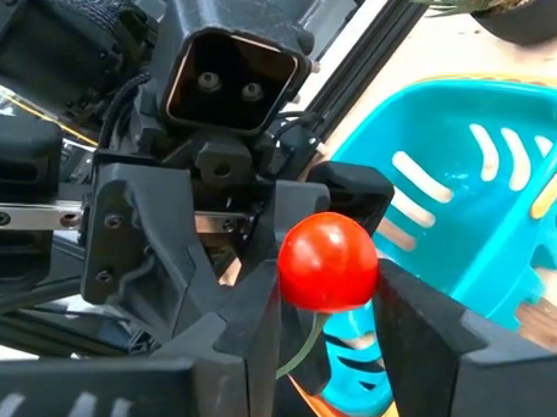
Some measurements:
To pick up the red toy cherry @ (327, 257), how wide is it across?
The breadth of the red toy cherry @ (327, 257) is about 2.5 cm.
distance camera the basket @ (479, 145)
The distance between the lens and the basket @ (479, 145) is 31.4 cm.
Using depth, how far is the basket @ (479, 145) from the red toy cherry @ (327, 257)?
The segment joining the basket @ (479, 145) and the red toy cherry @ (327, 257) has a length of 26.9 cm.
